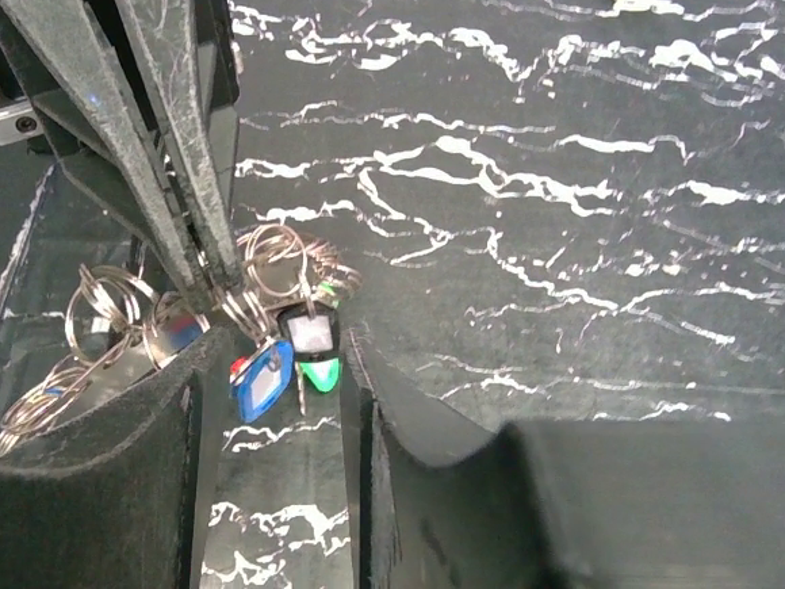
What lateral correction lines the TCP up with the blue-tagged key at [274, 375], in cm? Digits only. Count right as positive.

-0.2

